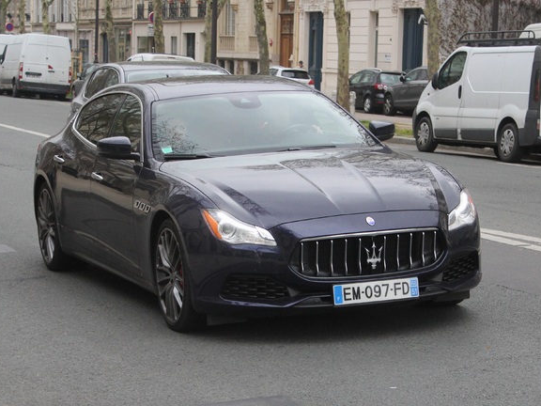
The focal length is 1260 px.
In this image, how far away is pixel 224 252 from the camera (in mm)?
6754

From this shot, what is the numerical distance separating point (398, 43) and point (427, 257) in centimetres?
4400

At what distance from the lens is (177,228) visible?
277 inches

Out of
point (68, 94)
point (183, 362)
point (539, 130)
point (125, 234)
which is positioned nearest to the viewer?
point (183, 362)

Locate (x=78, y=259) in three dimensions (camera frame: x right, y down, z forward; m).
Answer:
(-1.47, 0.43, 9.59)

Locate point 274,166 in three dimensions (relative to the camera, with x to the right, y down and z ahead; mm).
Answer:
(25, -215, 7480)

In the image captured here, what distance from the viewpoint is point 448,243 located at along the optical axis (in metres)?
6.99

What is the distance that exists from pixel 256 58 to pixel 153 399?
2325 inches

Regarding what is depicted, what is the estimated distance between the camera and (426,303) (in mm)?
7625

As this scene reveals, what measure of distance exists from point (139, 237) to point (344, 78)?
28671 millimetres

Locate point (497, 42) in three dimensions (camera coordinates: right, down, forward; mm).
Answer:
(4036, -2849, 22344)

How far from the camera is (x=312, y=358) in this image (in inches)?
254

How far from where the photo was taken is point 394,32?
165 feet

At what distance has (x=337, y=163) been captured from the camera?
7.56m

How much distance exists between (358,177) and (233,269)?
1002 mm

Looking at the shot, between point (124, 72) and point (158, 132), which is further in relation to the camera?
point (124, 72)

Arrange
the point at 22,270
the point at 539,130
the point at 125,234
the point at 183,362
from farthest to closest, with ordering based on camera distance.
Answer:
the point at 539,130, the point at 22,270, the point at 125,234, the point at 183,362

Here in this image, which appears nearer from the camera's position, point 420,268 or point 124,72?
point 420,268

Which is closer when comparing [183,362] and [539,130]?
[183,362]

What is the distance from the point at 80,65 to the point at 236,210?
6418 cm

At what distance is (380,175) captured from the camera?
24.0ft

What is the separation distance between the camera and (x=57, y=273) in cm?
945

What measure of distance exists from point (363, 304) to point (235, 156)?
1.57 metres
